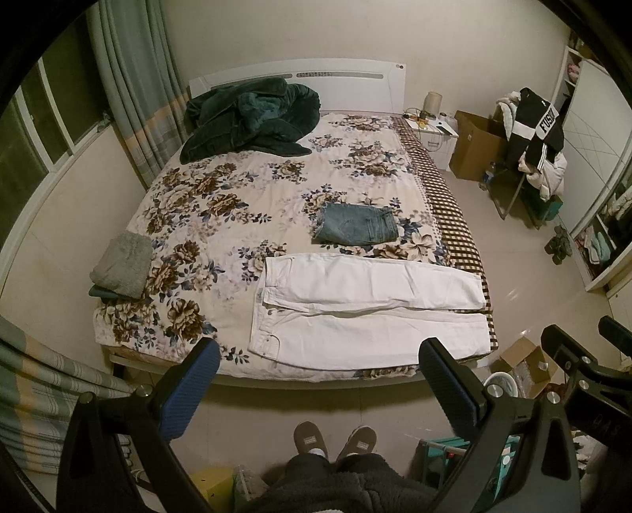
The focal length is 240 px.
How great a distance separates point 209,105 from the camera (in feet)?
5.301

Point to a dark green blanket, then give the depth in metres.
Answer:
[253,118], 1.296 metres

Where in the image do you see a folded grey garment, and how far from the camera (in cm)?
[123,266], 73.0 cm

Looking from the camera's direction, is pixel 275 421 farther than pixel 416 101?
No

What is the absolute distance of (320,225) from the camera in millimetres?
900

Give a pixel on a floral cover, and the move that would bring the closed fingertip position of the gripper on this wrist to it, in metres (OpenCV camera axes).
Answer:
(221,205), offset (-0.443, -0.325, 0.889)

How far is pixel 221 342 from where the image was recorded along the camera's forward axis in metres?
0.674

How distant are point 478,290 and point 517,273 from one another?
4.460 ft

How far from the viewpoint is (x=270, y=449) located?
0.789 meters

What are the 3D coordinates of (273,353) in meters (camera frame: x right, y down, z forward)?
(-0.129, 0.242, 0.651)

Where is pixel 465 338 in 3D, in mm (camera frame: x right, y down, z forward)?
(483, 228, 658)

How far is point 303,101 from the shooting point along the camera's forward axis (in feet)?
5.496

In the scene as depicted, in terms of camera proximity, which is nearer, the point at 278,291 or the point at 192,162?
the point at 278,291

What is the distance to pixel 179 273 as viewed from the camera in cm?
81.4

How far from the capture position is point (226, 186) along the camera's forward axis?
111.4 cm

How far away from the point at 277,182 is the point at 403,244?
26.15 inches

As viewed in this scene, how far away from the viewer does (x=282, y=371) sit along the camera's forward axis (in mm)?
634

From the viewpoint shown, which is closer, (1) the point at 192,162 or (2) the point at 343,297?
(2) the point at 343,297

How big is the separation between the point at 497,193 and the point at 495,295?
54.86 inches

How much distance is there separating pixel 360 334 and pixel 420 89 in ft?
7.921
